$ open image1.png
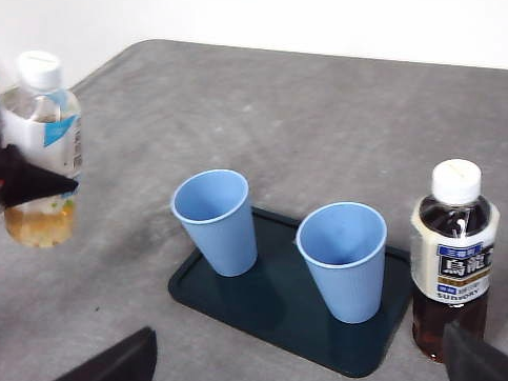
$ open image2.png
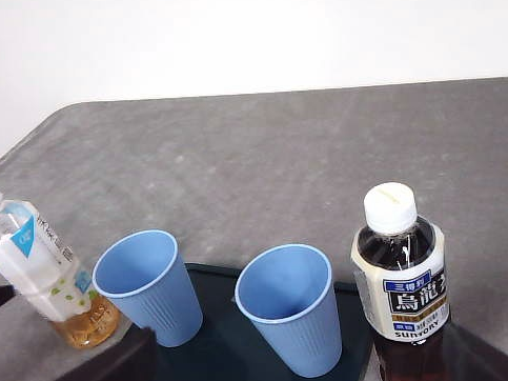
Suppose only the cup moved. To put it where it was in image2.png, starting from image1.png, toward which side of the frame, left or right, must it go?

Left.

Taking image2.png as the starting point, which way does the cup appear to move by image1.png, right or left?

Right.

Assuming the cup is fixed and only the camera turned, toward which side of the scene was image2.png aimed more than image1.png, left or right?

Right.

